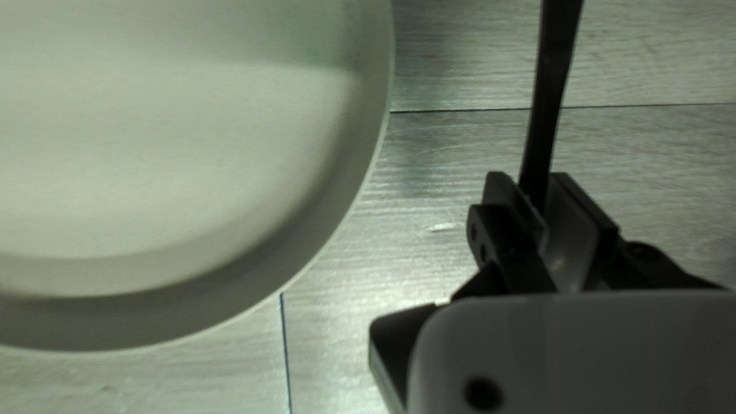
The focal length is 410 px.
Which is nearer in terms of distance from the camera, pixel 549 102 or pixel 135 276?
pixel 549 102

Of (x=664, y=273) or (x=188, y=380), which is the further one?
(x=188, y=380)

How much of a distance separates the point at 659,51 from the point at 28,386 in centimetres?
36.7

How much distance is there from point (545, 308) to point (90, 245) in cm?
19.7

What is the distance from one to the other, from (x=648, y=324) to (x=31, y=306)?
238 mm

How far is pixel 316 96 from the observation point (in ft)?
0.61

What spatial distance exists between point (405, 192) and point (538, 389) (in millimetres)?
150

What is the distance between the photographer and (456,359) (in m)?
0.07

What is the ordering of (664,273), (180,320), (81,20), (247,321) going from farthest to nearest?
1. (247,321)
2. (180,320)
3. (81,20)
4. (664,273)

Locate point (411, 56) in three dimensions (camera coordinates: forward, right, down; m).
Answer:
(0.192, 0.023, -0.069)

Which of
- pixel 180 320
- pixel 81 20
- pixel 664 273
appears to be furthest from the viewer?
pixel 180 320

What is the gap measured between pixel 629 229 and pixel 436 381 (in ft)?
0.74

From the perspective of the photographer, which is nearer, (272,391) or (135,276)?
(135,276)

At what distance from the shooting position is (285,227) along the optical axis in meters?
0.20

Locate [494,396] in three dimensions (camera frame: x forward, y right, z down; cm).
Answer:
(6.9, 2.2, 3.2)

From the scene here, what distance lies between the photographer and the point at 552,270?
15.1cm

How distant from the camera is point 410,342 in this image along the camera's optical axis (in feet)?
0.33

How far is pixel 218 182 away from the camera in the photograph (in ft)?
0.63

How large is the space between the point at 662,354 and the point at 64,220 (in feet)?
0.72

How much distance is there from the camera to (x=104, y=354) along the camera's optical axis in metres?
0.19

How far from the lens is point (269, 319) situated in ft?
0.73

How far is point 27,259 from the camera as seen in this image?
190mm

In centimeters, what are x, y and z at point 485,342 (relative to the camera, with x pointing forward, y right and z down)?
(7.6, 2.3, 2.5)
